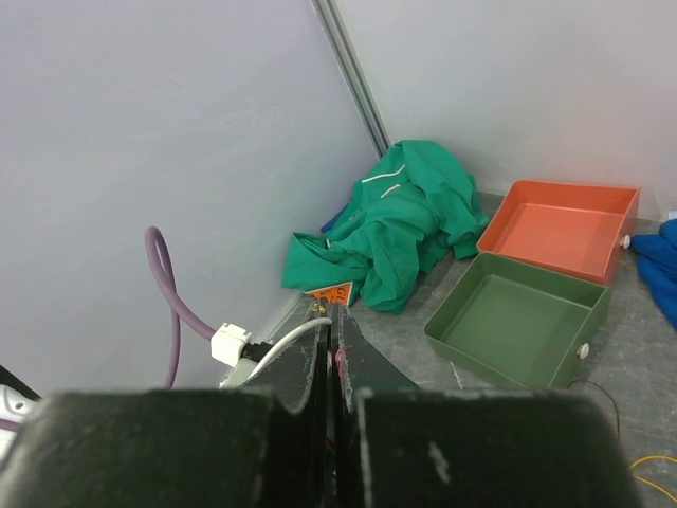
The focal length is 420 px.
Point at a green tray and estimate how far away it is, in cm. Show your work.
Position in the image: (515, 323)
Opposite edges: (456, 286), (584, 354)
Size in the image = sqrt((584 - 456)^2 + (354 - 286)^2) = 145 px
Real size ≈ 20.7 cm
Depth = focal length * real size / size in the image = 420 * 20.7 / 145 = 60.0 cm
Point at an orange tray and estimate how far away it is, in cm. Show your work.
Position in the image: (567, 228)
Opposite edges: (501, 204), (622, 237)
Size in the image = sqrt((622 - 501)^2 + (237 - 204)^2) = 125 px
Real size ≈ 20.3 cm
Depth = focal length * real size / size in the image = 420 * 20.3 / 125 = 68.2 cm
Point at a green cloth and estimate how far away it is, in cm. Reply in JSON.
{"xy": [415, 206], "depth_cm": 73.5}
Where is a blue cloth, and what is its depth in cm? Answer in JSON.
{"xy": [657, 249], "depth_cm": 59.5}
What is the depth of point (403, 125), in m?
0.930
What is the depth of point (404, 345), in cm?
70.5
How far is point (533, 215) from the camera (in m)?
0.770
